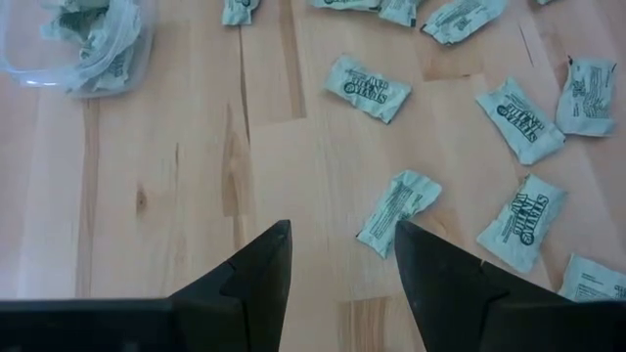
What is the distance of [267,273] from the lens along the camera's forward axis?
71 mm

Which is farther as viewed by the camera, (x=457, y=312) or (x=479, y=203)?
(x=479, y=203)

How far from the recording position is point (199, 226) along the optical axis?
0.219m

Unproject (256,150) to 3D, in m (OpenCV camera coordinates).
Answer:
(-0.042, -0.021, 0.229)

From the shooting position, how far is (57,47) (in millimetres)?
272

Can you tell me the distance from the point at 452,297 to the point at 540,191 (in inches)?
6.66

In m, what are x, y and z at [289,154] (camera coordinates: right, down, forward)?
(-0.019, -0.017, 0.225)

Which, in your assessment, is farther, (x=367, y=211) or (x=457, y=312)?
(x=367, y=211)

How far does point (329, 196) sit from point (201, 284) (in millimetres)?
155

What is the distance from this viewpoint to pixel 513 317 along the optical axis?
0.052 metres

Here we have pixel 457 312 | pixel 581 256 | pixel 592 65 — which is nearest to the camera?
pixel 457 312

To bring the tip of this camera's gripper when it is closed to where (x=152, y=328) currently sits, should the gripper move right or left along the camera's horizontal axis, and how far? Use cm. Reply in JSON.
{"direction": "left", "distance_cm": 2.8}

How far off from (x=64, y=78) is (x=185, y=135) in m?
0.083

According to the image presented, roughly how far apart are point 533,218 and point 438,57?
128 mm

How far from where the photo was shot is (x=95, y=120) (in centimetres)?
24.9

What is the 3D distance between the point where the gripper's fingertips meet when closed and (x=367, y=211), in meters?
0.103

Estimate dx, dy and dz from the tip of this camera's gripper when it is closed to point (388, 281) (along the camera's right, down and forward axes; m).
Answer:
(0.035, 0.045, 0.087)

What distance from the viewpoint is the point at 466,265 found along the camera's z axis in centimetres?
7.2

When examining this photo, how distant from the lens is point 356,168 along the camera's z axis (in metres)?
0.218

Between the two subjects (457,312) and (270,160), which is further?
(270,160)

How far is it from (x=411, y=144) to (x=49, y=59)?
0.310 meters

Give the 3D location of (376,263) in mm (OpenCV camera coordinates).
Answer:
(38, 53, 200)

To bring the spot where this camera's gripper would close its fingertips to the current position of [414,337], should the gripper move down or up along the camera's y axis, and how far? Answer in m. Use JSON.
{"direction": "down", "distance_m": 0.075}

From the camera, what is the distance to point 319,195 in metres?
0.216

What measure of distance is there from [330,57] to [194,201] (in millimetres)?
148

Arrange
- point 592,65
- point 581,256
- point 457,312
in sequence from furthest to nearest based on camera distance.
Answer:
point 592,65, point 581,256, point 457,312

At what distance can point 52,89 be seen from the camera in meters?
0.261
